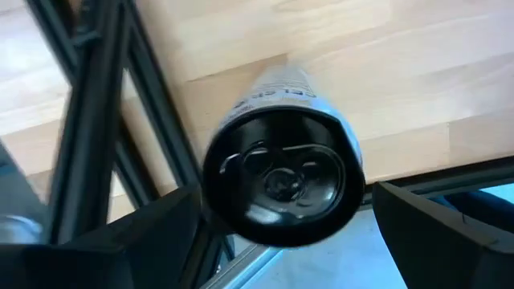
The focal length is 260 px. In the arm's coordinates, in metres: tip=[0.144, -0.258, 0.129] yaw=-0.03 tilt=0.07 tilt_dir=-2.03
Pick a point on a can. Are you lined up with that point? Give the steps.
Can: pixel (284, 181)
Where the gripper would land: (283, 192)
Error right in the picture ≈ 0.000 m
Error up in the picture ≈ 0.013 m
Picture right, in the arm's axes = (cos(yaw), sin(yaw)) = (cos(-0.03), sin(-0.03)) = (1.000, -0.030)
Picture up, in the arm's axes = (-sin(yaw), cos(yaw)) = (0.030, 1.000)
Move = error right × picture right + error up × picture up = 0.000 × (1.000, -0.030) + 0.013 × (0.030, 1.000) = (0.000, 0.013) m
Target = tip + move = (0.144, -0.258) + (0.000, 0.013) = (0.144, -0.245) m
Length of the move = √(0.000² + 0.013²) = 0.013 m
Lined up (within 0.02 m)? 0.013 < 0.02, so yes
